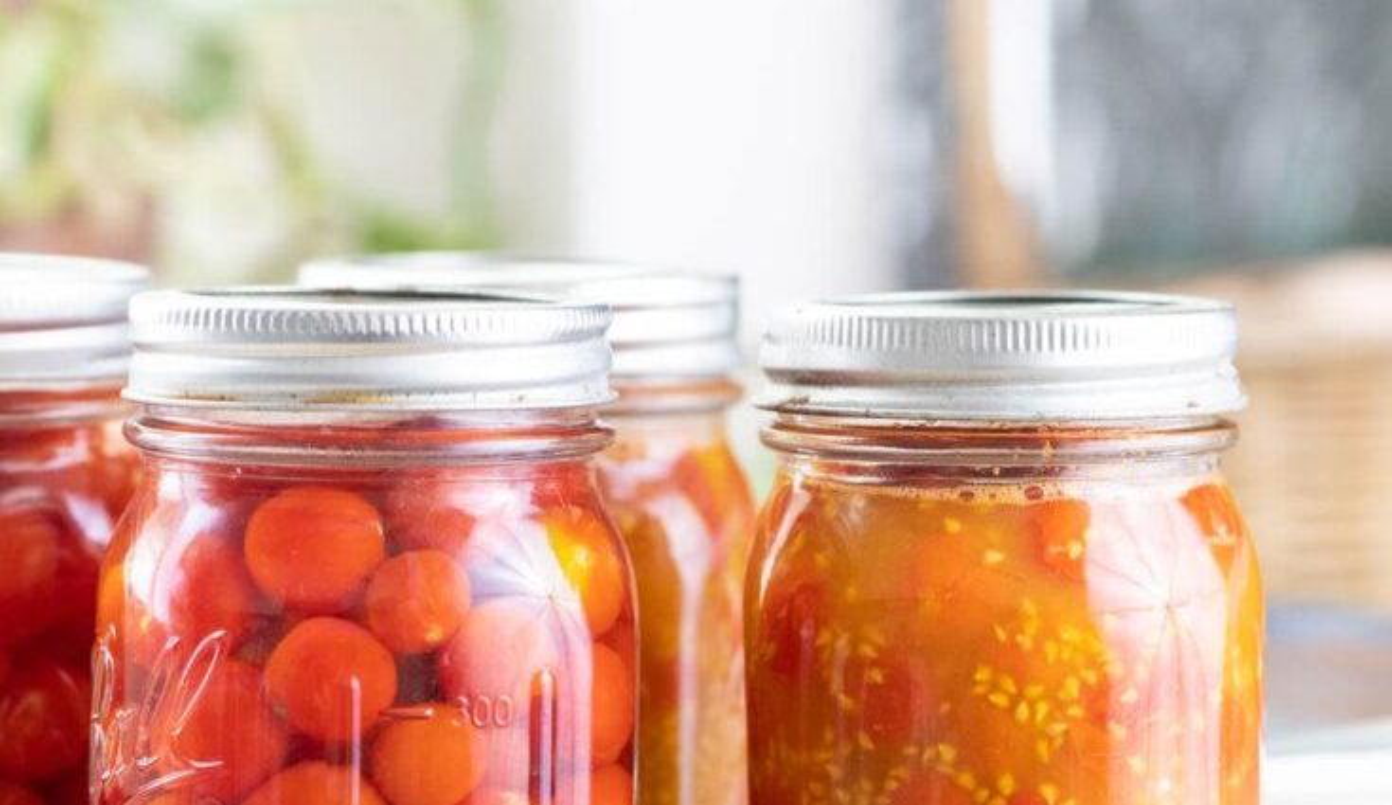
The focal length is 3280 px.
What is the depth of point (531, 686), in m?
0.495
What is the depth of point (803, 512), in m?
0.530
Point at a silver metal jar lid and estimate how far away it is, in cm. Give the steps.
Position in the image: (368, 349)
Opposite edges: (137, 345), (606, 357)
Span in pixels = sqrt((606 - 137)**2 + (357 - 345)**2) = 469 px
Physical span ~ 7.1 cm
Distance from the camera = focal length * physical span / span in pixels = 3280 * 7.1 / 469 = 49.7 cm
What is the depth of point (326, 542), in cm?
48.6
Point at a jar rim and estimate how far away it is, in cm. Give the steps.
Position in the image: (1002, 355)
Opposite edges: (760, 358), (1233, 355)
Span in pixels = sqrt((1233 - 760)**2 + (358 - 355)**2) = 473 px
Physical span ~ 7.4 cm
Distance from the camera = focal length * physical span / span in pixels = 3280 * 7.4 / 473 = 51.3 cm
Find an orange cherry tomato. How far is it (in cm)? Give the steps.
Position in the image: (315, 548)
Opposite edges: (247, 557), (385, 538)
Span in pixels = sqrt((385 - 247)**2 + (557 - 538)**2) = 139 px
Physical span ~ 2.1 cm
Distance from the camera = focal length * physical span / span in pixels = 3280 * 2.1 / 139 = 49.6 cm
